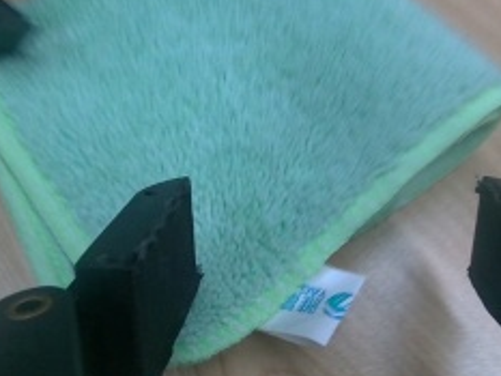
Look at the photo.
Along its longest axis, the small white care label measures 0.9 in.
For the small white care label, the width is 0.5 in.
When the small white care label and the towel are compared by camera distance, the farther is the towel.
